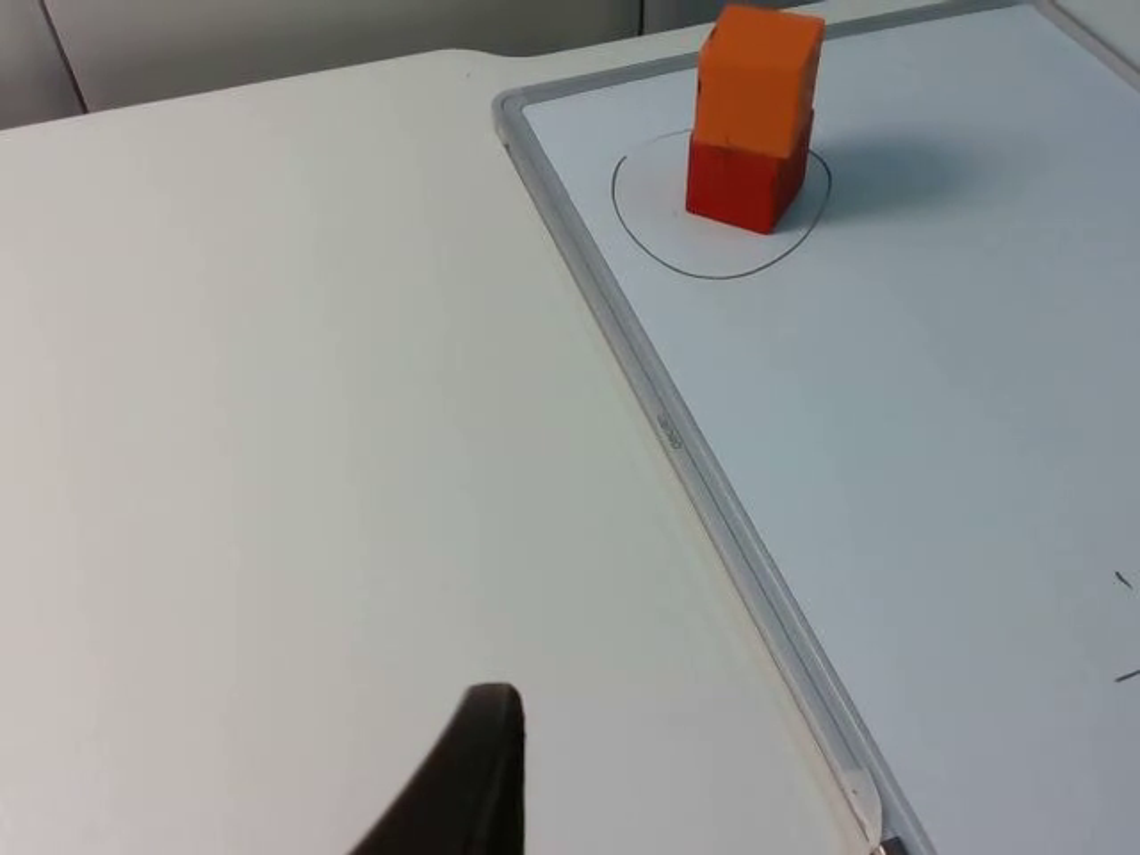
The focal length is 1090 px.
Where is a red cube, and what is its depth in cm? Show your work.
Location: (750, 184)
Edges: (687, 163), (804, 175)
Size in pixels = √((804 - 687)² + (175 - 163)²) = 118 px
True size ≈ 6.7 cm
Depth = focal length × true size / size in pixels = 1090 × 6.7 / 118 = 61.9 cm
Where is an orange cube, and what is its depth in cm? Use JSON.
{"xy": [757, 73], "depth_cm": 52.4}
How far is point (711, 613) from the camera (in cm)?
44.6
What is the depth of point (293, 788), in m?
0.403
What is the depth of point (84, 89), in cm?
74.7
